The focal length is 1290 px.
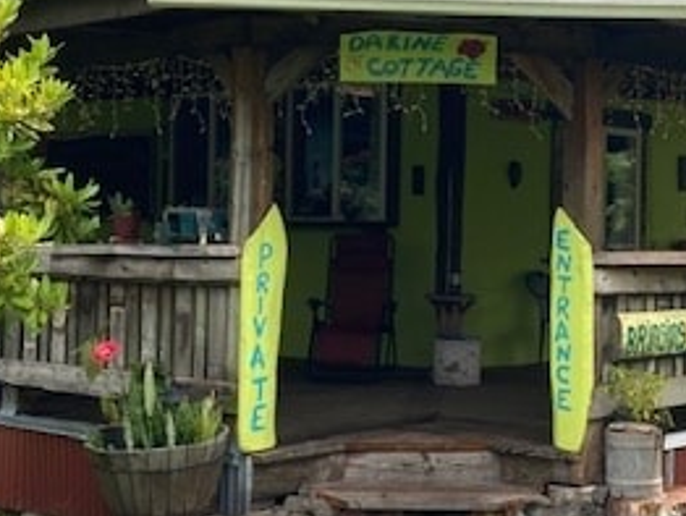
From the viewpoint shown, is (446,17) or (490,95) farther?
(490,95)

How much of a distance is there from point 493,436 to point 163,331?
73.6 inches

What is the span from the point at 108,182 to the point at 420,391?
3.73 meters

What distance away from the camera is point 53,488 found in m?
7.18

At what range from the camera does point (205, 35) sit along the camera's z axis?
679cm

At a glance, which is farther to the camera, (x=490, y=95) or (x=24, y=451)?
(x=490, y=95)

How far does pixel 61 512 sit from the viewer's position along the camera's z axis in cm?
715

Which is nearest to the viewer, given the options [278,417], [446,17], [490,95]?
[446,17]

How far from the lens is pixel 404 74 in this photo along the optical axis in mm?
6646

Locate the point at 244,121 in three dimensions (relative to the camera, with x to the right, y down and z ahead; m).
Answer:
(-0.49, -0.70, 6.65)

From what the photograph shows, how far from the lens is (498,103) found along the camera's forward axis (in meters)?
9.64

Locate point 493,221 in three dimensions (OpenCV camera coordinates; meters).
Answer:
(1.17, -0.28, 9.89)

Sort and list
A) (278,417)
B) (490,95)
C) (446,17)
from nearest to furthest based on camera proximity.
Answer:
(446,17)
(278,417)
(490,95)

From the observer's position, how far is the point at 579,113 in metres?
6.69

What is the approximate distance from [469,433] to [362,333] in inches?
97.1

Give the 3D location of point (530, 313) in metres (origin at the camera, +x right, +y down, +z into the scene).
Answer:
(1.48, 0.43, 10.11)

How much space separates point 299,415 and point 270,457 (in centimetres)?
119

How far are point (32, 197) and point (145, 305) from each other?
2.83 ft

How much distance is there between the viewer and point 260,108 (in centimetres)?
667

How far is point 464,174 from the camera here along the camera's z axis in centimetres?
980

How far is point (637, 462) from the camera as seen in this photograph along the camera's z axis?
21.4 feet

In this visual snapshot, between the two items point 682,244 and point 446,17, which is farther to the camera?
point 682,244

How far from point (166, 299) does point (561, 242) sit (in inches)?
82.6
